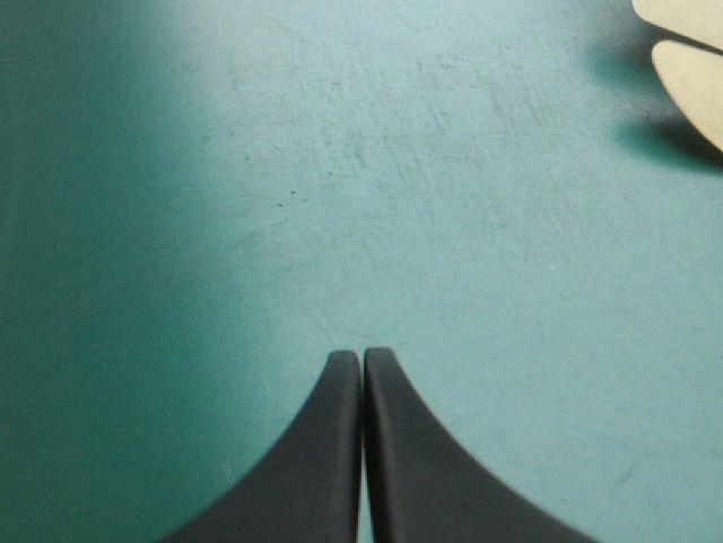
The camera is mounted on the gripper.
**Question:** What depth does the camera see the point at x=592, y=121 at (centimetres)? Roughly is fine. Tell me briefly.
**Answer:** Close to 41 cm.

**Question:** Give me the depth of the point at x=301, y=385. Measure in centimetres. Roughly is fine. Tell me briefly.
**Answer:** 28 cm, roughly.

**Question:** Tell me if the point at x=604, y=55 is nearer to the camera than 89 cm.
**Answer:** Yes.

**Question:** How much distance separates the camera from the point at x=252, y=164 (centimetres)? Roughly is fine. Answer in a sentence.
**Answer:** It's about 36 cm away.

